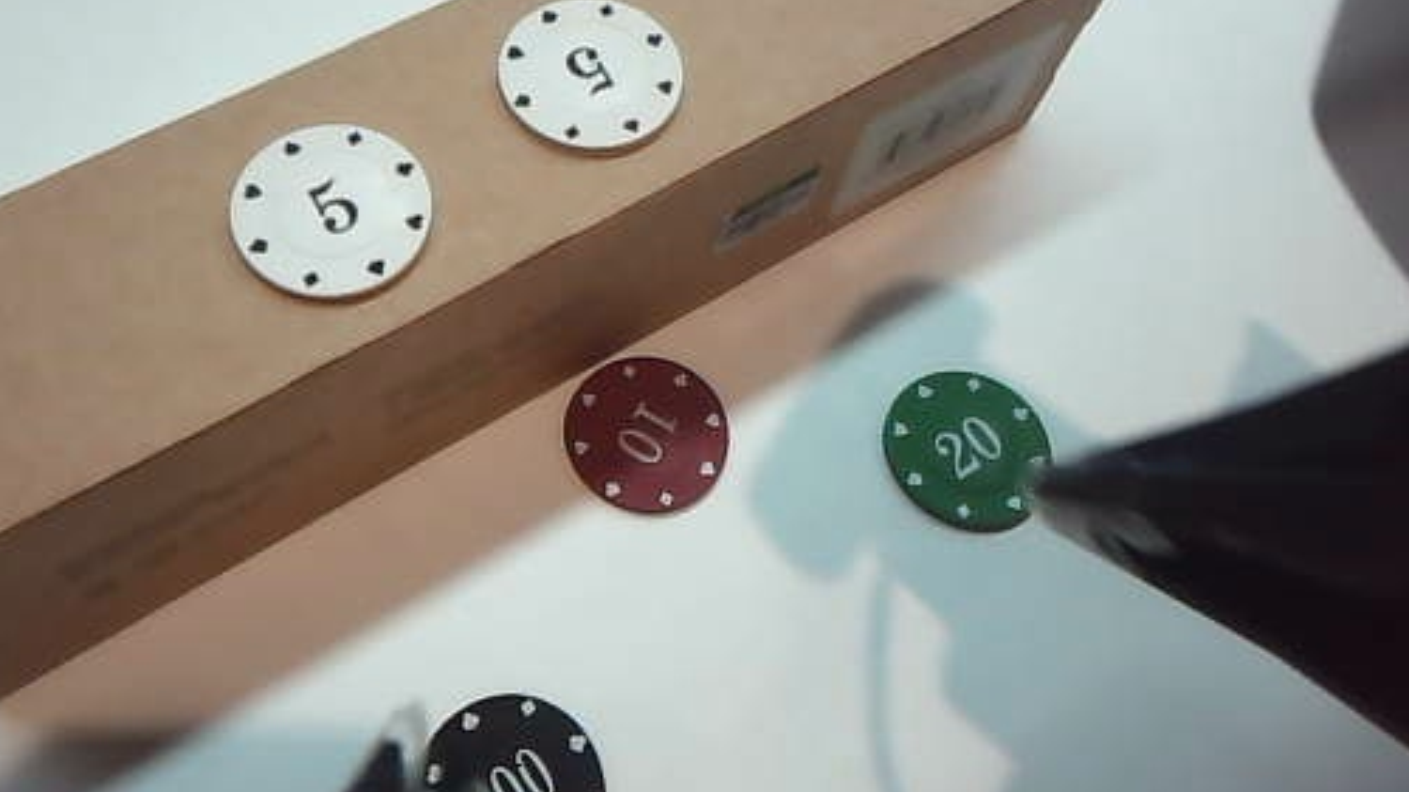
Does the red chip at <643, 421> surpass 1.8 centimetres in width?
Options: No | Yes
Yes
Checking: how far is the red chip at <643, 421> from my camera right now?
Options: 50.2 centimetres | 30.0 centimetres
30.0 centimetres
